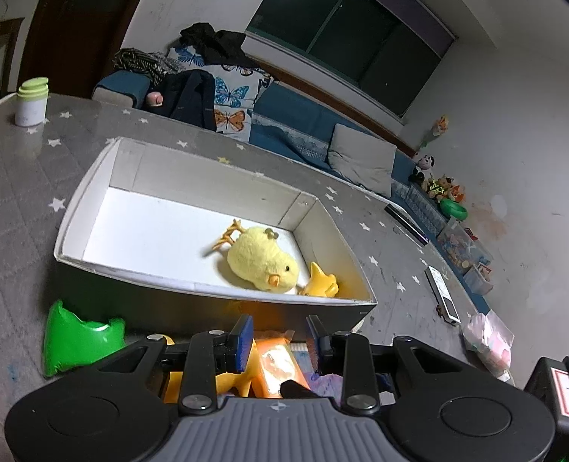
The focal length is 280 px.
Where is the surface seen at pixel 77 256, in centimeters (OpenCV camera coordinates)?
(-17.0, 1.7, 18.5)

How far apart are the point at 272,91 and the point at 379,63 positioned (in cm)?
153.6

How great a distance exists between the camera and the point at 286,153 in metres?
1.770

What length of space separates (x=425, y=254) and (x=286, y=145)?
139.2 cm

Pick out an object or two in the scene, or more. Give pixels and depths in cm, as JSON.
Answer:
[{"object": "small yellow duck", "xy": [321, 282], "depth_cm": 30.1}, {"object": "yellow plush chick", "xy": [261, 262], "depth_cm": 26.8}, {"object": "shallow white box", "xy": [88, 199], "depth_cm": 19.9}, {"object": "white remote", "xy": [443, 294], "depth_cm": 51.6}]

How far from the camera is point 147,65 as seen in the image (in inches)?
45.00

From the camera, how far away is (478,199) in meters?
1.964

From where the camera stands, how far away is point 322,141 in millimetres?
2076

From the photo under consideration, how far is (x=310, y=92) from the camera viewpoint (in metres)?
2.157

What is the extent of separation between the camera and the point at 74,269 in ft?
0.441

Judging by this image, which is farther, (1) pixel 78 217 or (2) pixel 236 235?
(2) pixel 236 235

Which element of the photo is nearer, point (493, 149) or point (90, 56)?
point (90, 56)

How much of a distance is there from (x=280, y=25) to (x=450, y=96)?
1826 millimetres

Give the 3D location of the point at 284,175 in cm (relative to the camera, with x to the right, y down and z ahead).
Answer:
(0.0, -11.7, 58.7)

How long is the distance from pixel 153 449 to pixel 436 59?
11.904 feet

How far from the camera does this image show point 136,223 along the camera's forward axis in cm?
27.6

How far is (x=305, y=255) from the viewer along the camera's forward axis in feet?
1.269

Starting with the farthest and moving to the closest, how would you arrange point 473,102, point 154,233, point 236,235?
point 473,102, point 236,235, point 154,233
